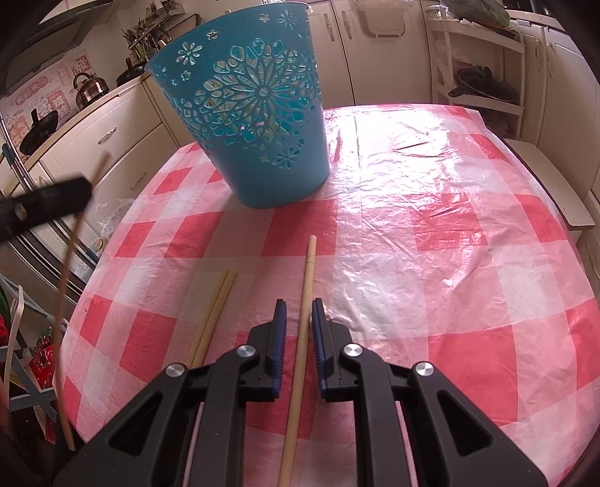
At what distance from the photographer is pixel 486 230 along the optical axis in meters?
0.12

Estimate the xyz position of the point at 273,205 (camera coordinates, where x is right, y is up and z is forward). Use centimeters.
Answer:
(-2.3, 3.9, 19.7)

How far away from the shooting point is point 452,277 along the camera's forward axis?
11.6 cm

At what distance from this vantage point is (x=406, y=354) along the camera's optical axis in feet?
0.33

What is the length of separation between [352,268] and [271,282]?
0.175ft

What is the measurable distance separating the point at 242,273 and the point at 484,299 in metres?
0.16

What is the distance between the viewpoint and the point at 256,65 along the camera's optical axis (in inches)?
4.01

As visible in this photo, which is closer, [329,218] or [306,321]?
[306,321]

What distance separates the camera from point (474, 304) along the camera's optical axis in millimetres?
101

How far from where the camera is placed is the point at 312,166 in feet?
0.59

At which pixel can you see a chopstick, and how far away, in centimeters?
(305, 330), 12.4 centimeters

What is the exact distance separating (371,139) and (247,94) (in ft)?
0.54

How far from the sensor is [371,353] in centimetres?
7.7

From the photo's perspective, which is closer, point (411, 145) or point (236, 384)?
point (236, 384)

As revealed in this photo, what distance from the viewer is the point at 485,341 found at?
86 mm

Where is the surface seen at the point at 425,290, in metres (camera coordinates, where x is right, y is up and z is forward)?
(0.072, -0.023, 0.118)

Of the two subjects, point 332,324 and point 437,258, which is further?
point 437,258

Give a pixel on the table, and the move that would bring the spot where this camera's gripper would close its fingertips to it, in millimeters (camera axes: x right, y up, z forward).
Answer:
(431,232), offset (89, 49, 11)
